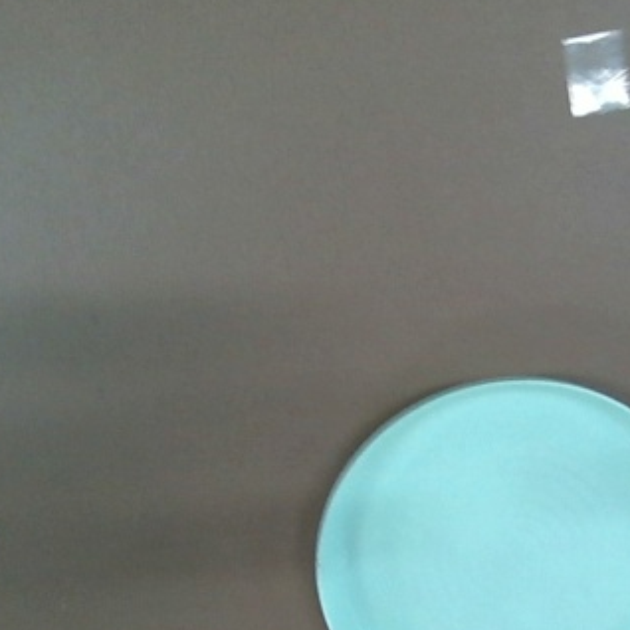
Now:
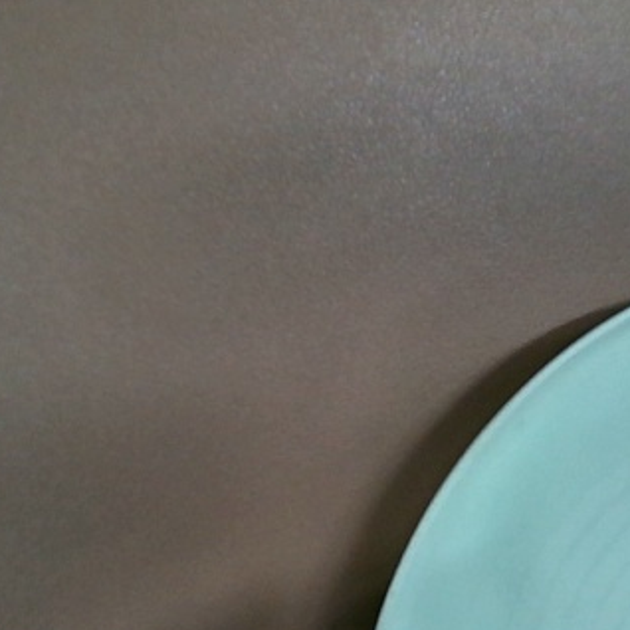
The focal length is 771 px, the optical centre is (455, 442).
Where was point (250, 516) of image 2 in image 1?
[310, 406]
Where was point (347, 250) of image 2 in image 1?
[377, 316]
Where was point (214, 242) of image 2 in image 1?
[327, 300]
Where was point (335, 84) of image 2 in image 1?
[389, 254]
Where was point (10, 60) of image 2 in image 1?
[276, 223]
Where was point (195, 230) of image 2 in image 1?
[321, 294]
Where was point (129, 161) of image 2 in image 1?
[305, 265]
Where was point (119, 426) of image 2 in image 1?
[273, 357]
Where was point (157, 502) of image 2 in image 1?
[278, 389]
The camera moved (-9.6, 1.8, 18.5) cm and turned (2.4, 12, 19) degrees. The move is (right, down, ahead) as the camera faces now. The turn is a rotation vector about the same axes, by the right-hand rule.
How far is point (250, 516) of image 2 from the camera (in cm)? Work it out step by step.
Match in image 1: (310, 406)
Lens distortion: small
With the camera's turn undone = (310, 406) rotated by (-2.4, -12, -19) degrees = (138, 517)
Shift in x = 138 − 250 = -112 px
Pixels from centre = 138 − 455 = -317 px
Depth = (focal length × move right − pixels from centre × move ahead) / shift = (771 × (-9.6) − (-317) × 18.5) / (-112) = (-7401.6 − (-5864.5)) / (-112) = -1537.1 / (-112) = 13.7 cm
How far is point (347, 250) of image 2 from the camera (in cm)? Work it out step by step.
Match in image 1: (377, 316)
Lens distortion: small
With the camera's turn undone = (377, 316) rotated by (-2.4, -12, -19) degrees = (178, 404)
Shift in x = 178 − 347 = -169 px
Pixels from centre = 178 − 455 = -277 px
Depth = (focal length × move right − pixels from centre × move ahead) / shift = (771 × (-9.6) − (-277) × 18.5) / (-169) = (-7401.6 − (-5124.5)) / (-169) = -2277.1 / (-169) = 13.5 cm
